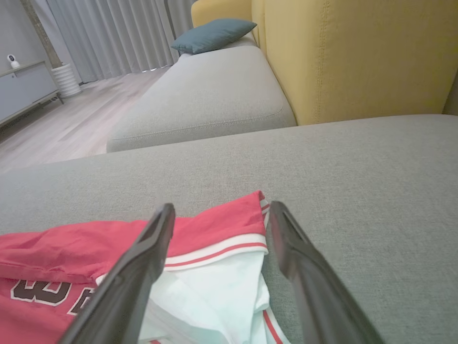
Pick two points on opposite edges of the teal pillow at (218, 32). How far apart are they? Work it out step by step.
Actual size ≈ 52.2 cm
Edge pixels: (177, 49), (249, 21)
Size in pixels = sqrt((249 - 177)^2 + (49 - 21)^2) = 77 px
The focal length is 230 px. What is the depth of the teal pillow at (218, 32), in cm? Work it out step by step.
Depth = focal length * actual size / size in pixels = 230 * 52.2 / 77 = 155.9 cm
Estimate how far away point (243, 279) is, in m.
0.20
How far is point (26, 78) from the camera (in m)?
2.35
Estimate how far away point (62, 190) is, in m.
0.40
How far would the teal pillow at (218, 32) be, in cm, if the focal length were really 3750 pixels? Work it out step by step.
Depth = focal length * actual size / size in pixels = 3750 * 52.2 / 77 = 2542.2 cm
